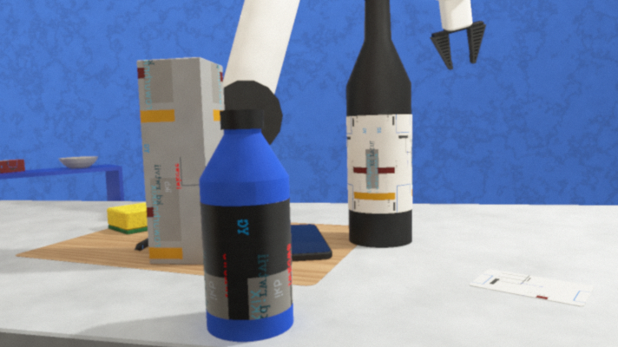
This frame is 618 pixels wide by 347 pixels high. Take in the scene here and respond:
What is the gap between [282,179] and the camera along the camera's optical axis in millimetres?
316

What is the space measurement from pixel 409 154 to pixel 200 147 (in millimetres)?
234

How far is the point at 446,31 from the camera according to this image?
835 millimetres

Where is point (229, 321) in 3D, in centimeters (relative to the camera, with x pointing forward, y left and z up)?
(31.1, 5.2, -9.8)

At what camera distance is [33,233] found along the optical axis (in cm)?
66.7

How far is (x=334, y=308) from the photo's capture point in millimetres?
365

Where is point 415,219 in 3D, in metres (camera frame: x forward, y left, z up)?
(0.692, -0.155, -0.068)

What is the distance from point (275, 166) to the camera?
0.32 m

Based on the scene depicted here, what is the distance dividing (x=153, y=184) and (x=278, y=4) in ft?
1.21

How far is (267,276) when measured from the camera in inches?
12.23

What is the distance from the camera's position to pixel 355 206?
550 millimetres

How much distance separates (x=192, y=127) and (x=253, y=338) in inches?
9.46

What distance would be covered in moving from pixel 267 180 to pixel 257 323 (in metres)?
0.09

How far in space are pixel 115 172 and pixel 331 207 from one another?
45.70 inches

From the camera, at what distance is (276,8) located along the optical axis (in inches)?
28.11

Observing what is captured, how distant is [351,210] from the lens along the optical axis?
557 millimetres

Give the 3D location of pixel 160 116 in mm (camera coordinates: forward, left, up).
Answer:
(479, 151, 58)
